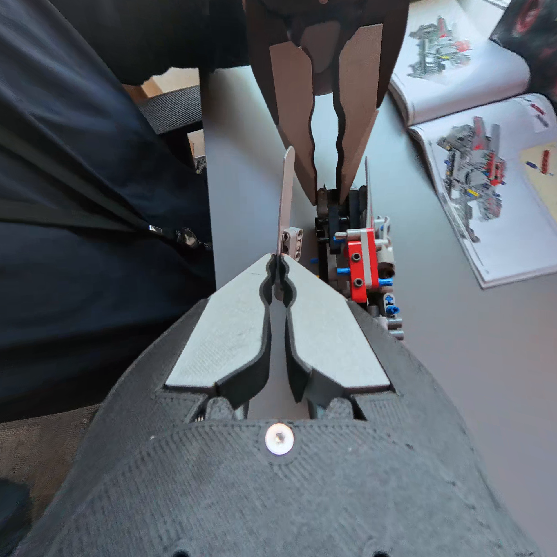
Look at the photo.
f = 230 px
In this photo, of pixel [272, 16] and pixel [158, 67], the more distant one is pixel [158, 67].
Seen from the camera, pixel [287, 192] lies at a depth of 14.5 centimetres.
Of pixel [480, 35] and pixel [342, 241], the shallower in depth is pixel [342, 241].
By my estimate, pixel [129, 38] is 26.9 centimetres from the camera.
